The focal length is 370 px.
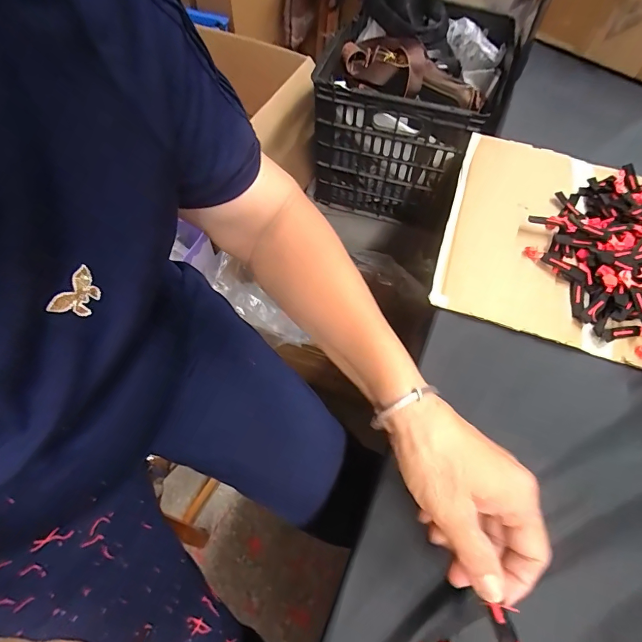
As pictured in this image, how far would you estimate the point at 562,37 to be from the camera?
2.127 feet

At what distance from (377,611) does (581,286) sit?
358 millimetres

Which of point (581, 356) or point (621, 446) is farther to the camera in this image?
point (581, 356)

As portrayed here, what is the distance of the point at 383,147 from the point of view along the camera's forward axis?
738mm

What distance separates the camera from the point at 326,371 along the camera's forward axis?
82.7 cm

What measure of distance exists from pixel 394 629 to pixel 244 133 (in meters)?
0.355

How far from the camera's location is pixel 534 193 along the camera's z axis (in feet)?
1.497

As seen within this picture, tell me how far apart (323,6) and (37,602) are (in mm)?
1721

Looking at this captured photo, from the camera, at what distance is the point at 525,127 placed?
65.3 cm

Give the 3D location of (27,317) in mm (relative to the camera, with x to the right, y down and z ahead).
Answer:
(-152, -2, 198)

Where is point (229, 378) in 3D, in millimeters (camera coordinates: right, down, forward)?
(-107, 68, 442)

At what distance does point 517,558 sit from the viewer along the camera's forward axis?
223mm

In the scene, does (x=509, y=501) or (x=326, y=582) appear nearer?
(x=509, y=501)

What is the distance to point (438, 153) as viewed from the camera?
70.9cm

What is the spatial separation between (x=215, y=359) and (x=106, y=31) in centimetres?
32.4

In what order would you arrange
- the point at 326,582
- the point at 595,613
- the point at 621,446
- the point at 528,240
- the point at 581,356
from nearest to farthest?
the point at 595,613 → the point at 621,446 → the point at 581,356 → the point at 528,240 → the point at 326,582

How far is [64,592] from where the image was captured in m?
0.326

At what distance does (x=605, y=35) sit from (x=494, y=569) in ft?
2.665

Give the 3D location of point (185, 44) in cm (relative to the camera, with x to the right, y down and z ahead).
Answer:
(-7.3, -14.9, 20.6)

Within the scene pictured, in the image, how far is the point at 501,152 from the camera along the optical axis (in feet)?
1.643

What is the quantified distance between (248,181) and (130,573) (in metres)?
0.372

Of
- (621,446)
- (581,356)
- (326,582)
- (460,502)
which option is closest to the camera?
(460,502)

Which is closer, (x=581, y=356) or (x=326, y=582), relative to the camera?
(x=581, y=356)
